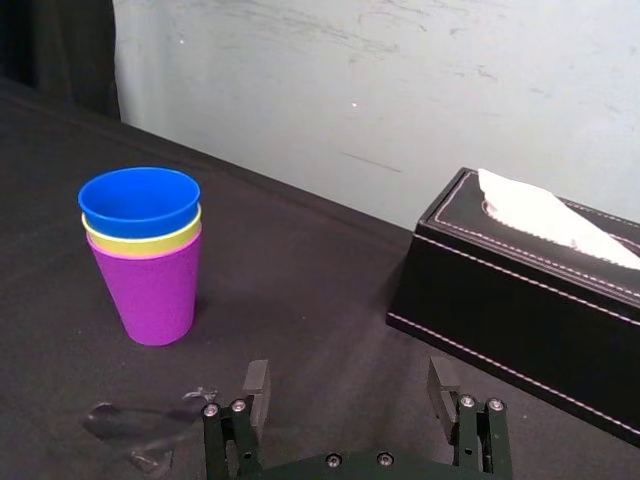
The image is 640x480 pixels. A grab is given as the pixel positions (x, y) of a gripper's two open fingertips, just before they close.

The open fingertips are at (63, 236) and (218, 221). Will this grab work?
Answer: Yes

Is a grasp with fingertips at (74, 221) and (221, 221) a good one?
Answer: Yes

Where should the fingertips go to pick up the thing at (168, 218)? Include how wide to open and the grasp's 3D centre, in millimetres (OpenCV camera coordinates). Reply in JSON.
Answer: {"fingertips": [[64, 243], [217, 225]], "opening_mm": 84, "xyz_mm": [-105, -7, 233]}

